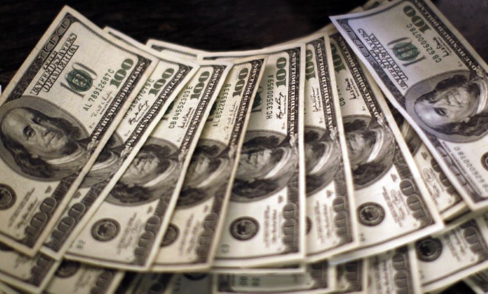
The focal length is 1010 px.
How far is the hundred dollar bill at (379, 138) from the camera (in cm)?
56.3
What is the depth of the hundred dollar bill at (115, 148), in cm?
57.9
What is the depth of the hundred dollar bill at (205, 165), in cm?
55.8
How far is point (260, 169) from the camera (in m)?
0.558
